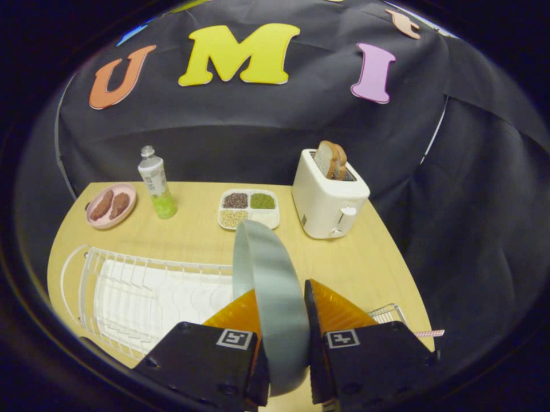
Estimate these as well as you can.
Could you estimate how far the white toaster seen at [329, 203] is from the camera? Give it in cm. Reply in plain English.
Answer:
Seen from the camera, the white toaster seen at [329, 203] lies at a depth of 35.2 centimetres.
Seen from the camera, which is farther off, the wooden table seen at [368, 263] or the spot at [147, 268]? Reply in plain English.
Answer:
In this photo, of the wooden table seen at [368, 263] and the spot at [147, 268], the more distant one is the wooden table seen at [368, 263].
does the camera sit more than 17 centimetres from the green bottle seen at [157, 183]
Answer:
Yes.
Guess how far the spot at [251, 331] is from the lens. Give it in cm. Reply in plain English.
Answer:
In camera coordinates, the spot at [251, 331] has a depth of 7.2 centimetres.
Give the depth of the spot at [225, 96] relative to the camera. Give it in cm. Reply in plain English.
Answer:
The z-distance from the camera to the spot at [225, 96] is 41.9 centimetres.
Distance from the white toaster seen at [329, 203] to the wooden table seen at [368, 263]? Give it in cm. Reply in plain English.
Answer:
The straight-line distance between the wooden table seen at [368, 263] and the white toaster seen at [329, 203] is 20.1 centimetres.
